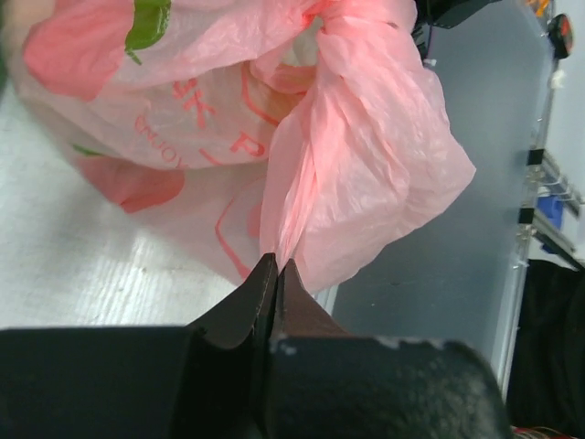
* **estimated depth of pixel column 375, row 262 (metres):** 0.42
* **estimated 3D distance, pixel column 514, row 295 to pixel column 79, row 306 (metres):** 0.69
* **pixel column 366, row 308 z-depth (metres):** 0.41
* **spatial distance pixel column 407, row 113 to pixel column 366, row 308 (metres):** 0.30
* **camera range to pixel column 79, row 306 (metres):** 0.23
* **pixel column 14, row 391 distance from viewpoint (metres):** 0.03
